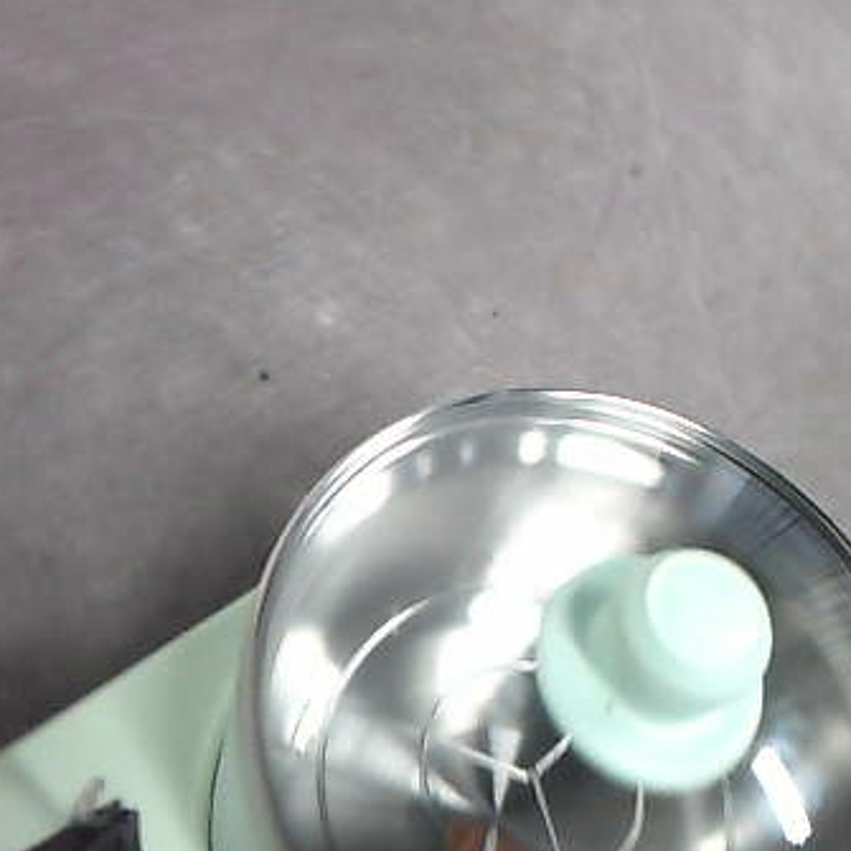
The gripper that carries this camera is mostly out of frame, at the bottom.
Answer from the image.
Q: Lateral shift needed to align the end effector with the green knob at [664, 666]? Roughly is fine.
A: From here, 2 cm right.
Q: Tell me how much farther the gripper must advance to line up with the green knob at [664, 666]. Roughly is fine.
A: It's 9 cm.
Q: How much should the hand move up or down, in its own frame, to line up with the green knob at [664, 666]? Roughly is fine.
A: Move the gripper 2 cm down.
